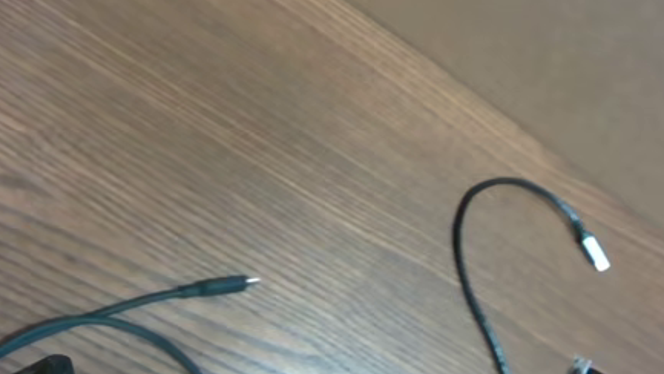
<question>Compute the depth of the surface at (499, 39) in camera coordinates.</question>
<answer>Estimated at 37.5cm.</answer>
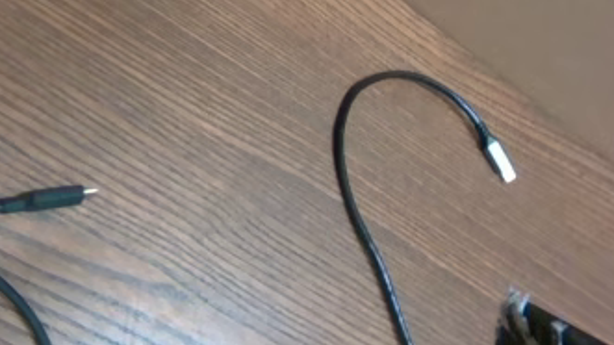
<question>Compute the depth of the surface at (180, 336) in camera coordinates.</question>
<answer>Estimated at 27.6cm.</answer>
